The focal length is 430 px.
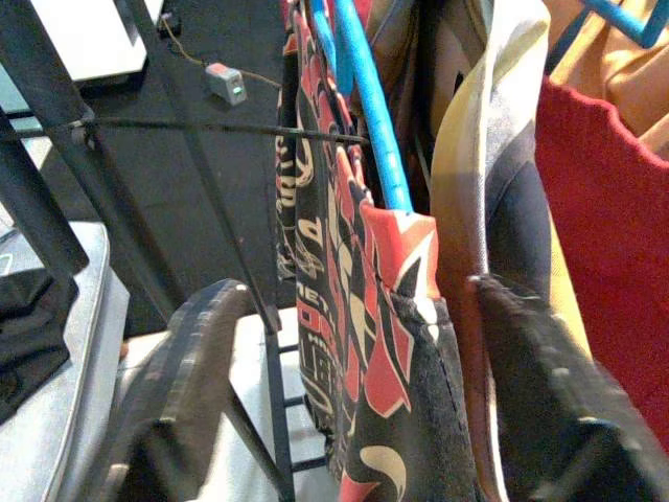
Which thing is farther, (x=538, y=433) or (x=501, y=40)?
(x=501, y=40)

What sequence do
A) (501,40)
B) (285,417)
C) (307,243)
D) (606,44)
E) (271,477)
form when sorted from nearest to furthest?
(501,40)
(606,44)
(307,243)
(271,477)
(285,417)

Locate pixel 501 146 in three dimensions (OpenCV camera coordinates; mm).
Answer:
(41, -25, 107)

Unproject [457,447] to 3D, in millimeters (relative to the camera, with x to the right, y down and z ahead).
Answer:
(25, 42, 90)

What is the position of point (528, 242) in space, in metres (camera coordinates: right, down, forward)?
(0.049, -0.001, 0.109)

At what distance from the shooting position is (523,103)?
107 mm

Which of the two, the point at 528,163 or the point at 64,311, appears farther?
the point at 64,311

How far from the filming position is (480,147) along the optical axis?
99 millimetres

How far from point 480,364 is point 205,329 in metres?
0.061

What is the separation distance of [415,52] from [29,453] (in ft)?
2.219

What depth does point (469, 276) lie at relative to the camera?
0.102 m

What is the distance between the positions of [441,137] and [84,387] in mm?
737

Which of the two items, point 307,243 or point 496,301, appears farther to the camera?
point 307,243

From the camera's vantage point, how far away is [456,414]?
0.289 ft

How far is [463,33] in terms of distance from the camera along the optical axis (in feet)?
0.436

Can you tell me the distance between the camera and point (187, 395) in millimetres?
71

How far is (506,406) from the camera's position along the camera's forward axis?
0.271ft

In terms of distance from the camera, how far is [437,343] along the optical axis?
8.4 centimetres

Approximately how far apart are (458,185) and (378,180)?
0.023 metres

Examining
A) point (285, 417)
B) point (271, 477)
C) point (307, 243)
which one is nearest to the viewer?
point (307, 243)

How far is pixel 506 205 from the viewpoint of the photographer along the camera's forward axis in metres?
0.111

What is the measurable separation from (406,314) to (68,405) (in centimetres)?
70.6

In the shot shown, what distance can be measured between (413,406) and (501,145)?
0.219ft
